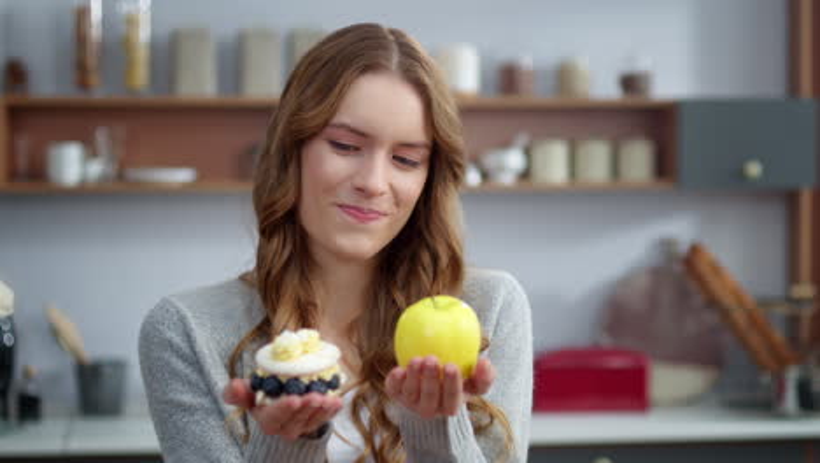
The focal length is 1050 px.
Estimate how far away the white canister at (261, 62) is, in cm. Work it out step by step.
Endpoints: (261, 28), (261, 97)
Physical span ~ 21.4 cm
Apparent span = 97 - 28 = 69 px
Distance = focal length * physical span / apparent span = 1050 * 21.4 / 69 = 325.7 cm
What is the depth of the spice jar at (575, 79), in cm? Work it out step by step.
Endpoints: (573, 56), (573, 98)
Physical span ~ 13.2 cm
Apparent span = 98 - 56 = 42 px
Distance = focal length * physical span / apparent span = 1050 * 13.2 / 42 = 330.0 cm
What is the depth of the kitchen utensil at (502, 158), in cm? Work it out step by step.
Endpoints: (515, 136), (515, 183)
Physical span ~ 14.4 cm
Apparent span = 183 - 136 = 47 px
Distance = focal length * physical span / apparent span = 1050 * 14.4 / 47 = 321.7 cm
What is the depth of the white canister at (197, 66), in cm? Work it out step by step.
Endpoints: (194, 27), (194, 95)
Physical span ~ 20.9 cm
Apparent span = 95 - 27 = 68 px
Distance = focal length * physical span / apparent span = 1050 * 20.9 / 68 = 322.7 cm
